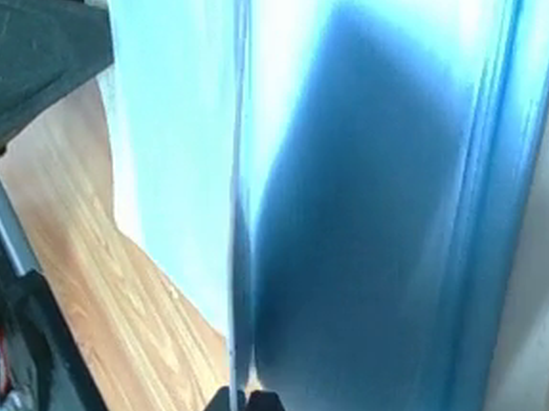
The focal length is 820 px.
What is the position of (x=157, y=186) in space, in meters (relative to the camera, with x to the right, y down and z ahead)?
(-0.029, -0.004, 0.207)

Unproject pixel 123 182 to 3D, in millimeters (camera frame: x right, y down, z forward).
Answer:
(-42, -6, 229)

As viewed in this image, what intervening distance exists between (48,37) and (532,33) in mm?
146

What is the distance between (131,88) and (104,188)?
0.076 m

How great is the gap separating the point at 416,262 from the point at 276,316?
0.047 meters

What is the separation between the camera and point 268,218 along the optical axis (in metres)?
0.161

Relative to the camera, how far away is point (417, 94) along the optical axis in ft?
0.389

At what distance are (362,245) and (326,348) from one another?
0.026m

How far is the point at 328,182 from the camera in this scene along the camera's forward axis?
0.142 metres

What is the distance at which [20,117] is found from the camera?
0.219 meters

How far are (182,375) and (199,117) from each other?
9.7 cm

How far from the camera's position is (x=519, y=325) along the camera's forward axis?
110 millimetres

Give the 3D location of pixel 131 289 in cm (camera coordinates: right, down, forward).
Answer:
(-4.8, 2.8, 27.4)

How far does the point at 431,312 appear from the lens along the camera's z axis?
0.125 meters

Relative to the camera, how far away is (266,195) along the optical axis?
160 mm

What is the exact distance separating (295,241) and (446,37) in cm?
5.5

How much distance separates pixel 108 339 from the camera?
1.022ft

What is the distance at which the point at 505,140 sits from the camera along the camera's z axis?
106 mm
